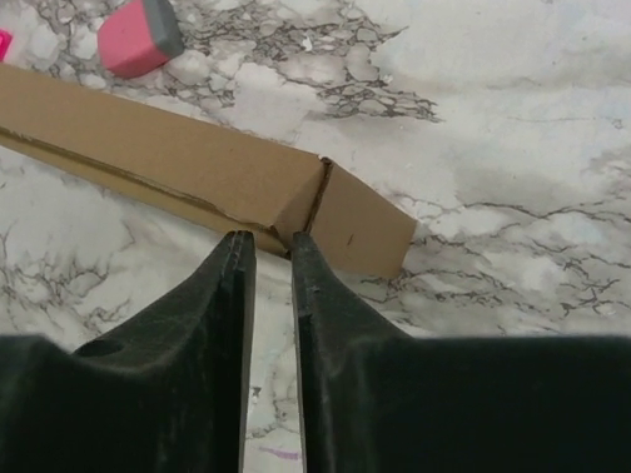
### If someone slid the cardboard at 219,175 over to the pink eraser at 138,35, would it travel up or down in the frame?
Up.

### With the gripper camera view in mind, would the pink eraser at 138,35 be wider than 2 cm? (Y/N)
Y.

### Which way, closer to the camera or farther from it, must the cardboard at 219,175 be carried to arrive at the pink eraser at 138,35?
Farther.

